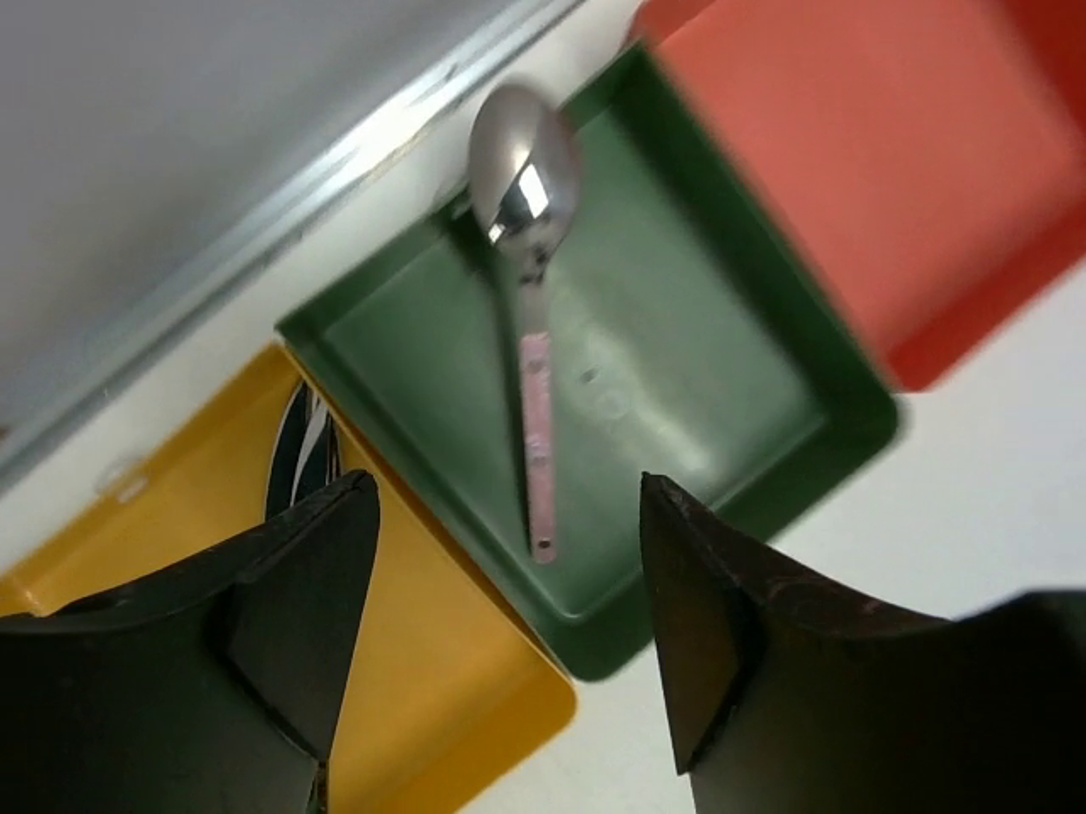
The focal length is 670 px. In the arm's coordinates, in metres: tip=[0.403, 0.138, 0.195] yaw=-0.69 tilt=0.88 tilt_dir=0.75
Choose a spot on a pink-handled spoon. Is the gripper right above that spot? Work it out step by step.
Pink-handled spoon: at (521, 151)
Spot straight below the gripper: (469, 442)
Offset right in the image: about 0.017 m
Offset up in the image: about 0.113 m
Image right, in the arm's axes = (cos(yaw), sin(yaw)) = (cos(-0.69), sin(-0.69)) = (0.771, -0.637)
Image up, in the arm's axes = (-sin(yaw), cos(yaw)) = (0.637, 0.771)
Move = offset right * image right + offset up * image up = 0.017 * (0.771, -0.637) + 0.113 * (0.637, 0.771) = (0.085, 0.076) m
New position = tip + move = (0.403, 0.138) + (0.085, 0.076) = (0.488, 0.214) m
Distance to move = sqrt(0.085^2 + 0.076^2) = 0.114 m
Lined up (within 0.02 m)? 0.114 >= 0.02, so no
